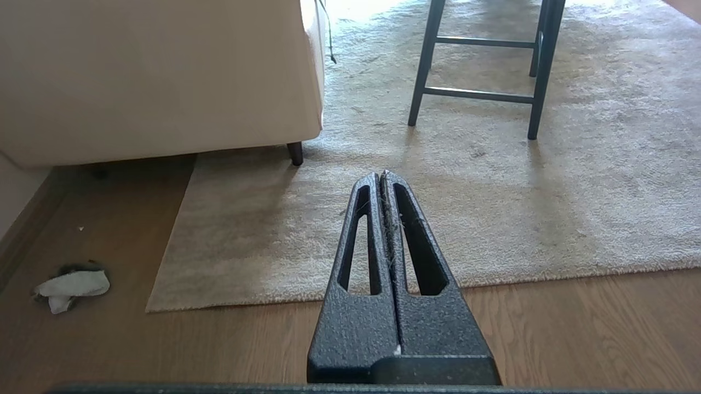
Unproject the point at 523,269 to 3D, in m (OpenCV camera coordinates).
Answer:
(0.396, 0.164, 0.806)

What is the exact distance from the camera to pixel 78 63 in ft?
2.456

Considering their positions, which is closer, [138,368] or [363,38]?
[138,368]

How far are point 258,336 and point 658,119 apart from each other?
133.0 centimetres

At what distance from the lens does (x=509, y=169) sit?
3.316 ft

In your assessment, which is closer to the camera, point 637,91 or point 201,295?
point 201,295

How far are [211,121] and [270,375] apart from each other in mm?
607

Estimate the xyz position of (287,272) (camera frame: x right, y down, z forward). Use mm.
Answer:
(-155, 180, 853)

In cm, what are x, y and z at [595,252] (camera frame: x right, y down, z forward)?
(57.6, 12.7, 82.2)

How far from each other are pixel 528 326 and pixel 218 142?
858 millimetres

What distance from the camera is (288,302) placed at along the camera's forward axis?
81.0 cm

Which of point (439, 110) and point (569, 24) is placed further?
point (569, 24)

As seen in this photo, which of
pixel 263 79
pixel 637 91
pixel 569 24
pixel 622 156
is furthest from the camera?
pixel 569 24

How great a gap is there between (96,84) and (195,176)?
0.371 meters

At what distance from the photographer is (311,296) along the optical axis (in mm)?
808

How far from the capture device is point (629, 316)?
2.395 feet

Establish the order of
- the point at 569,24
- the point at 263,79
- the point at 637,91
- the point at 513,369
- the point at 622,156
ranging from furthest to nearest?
the point at 569,24 → the point at 637,91 → the point at 622,156 → the point at 263,79 → the point at 513,369

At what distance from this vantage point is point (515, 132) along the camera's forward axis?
43.61 inches

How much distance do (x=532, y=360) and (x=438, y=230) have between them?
34.3 centimetres

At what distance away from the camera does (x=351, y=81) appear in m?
1.368

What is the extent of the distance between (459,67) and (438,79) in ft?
0.377

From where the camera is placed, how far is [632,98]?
116.9 cm

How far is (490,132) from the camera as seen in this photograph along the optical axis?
111.8cm
